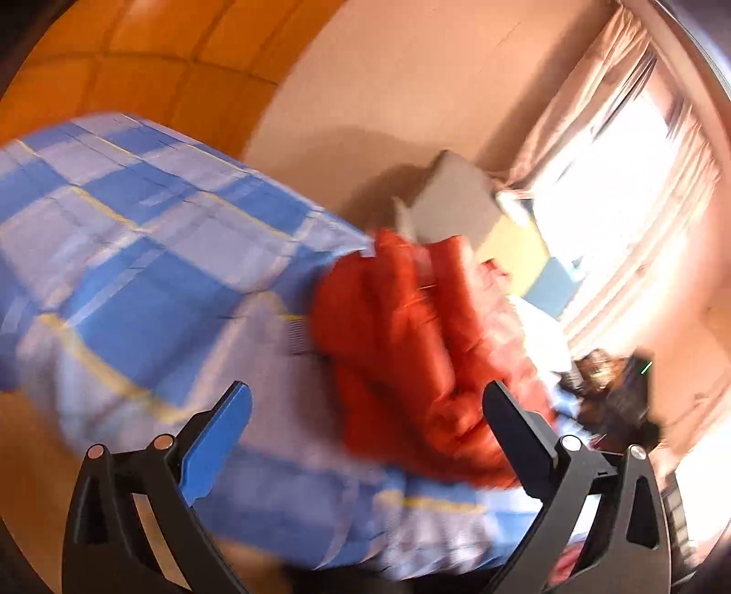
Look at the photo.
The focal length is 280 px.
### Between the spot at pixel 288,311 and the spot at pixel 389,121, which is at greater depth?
the spot at pixel 389,121

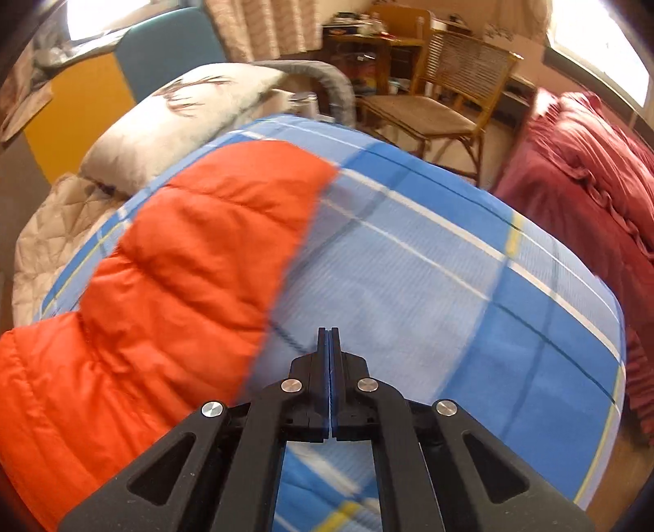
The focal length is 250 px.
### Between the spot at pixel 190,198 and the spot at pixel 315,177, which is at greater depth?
the spot at pixel 315,177

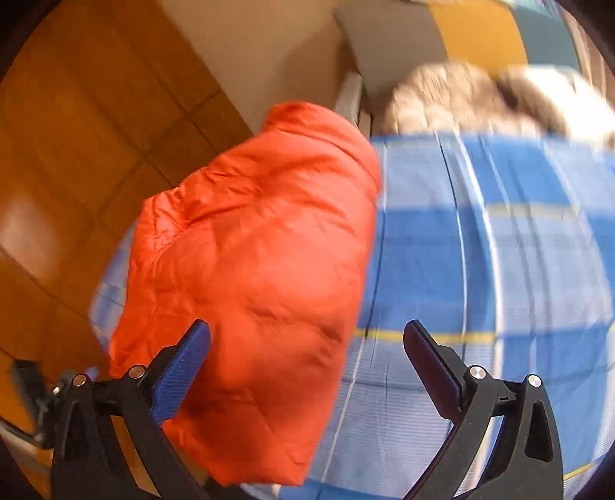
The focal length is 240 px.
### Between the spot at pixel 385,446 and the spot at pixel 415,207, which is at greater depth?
the spot at pixel 415,207

